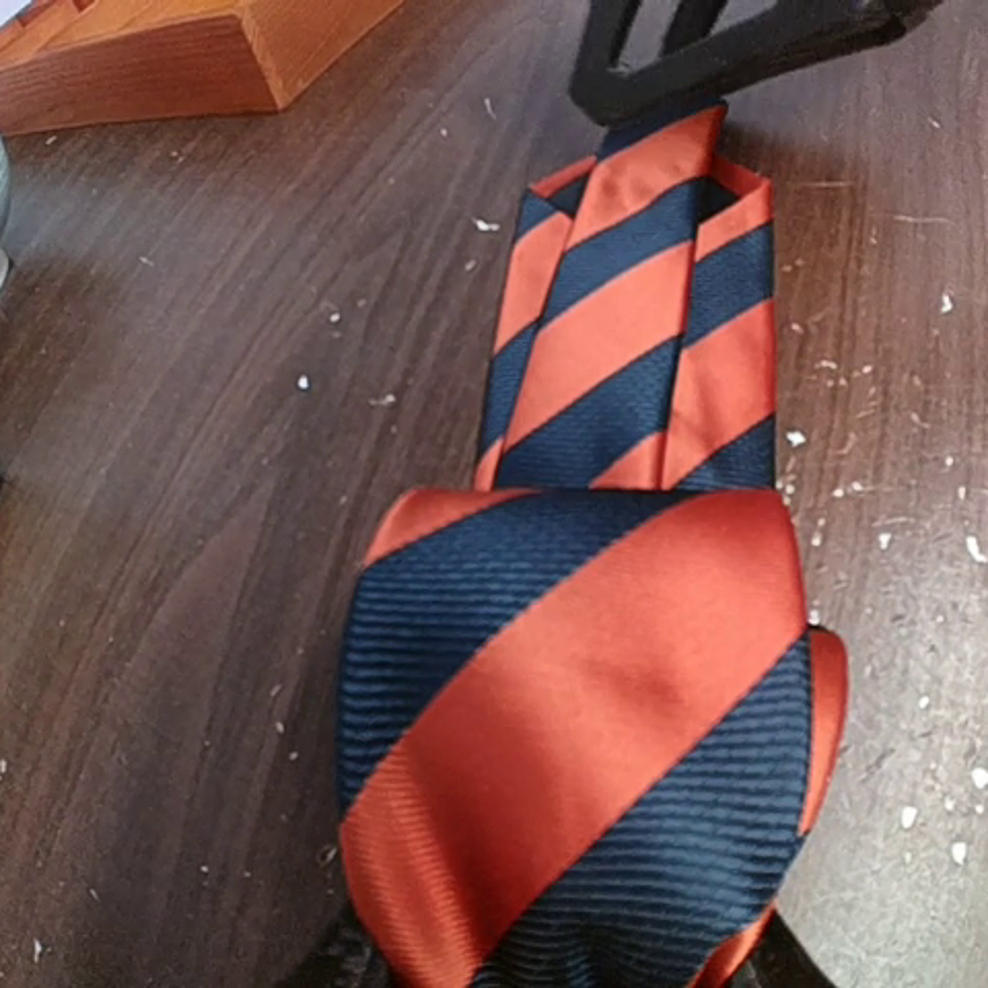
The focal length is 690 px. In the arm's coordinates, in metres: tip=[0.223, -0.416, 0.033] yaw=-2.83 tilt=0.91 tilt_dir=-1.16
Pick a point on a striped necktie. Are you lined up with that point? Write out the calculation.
Striped necktie: at (593, 698)
Going straight down, the gripper lands at: (557, 868)
Gap right in the picture: about 0.009 m
Gap up in the picture: about 0.018 m
Picture right, in the arm's axes = (cos(yaw), sin(yaw)) = (cos(-2.83), sin(-2.83)) = (-0.952, -0.307)
Picture up, in the arm's axes = (-sin(yaw), cos(yaw)) = (0.307, -0.952)
Move = gap right * picture right + gap up * picture up = 0.009 * (-0.952, -0.307) + 0.018 * (0.307, -0.952) = (-0.003, -0.020) m
Goal = tip + move = (0.223, -0.416) + (-0.003, -0.020) = (0.220, -0.436) m
Distance to move = sqrt((-0.003)^2 + (-0.020)^2) = 0.02022 m
Lined up (within 0.02 m)? 0.02022 >= 0.02, so no
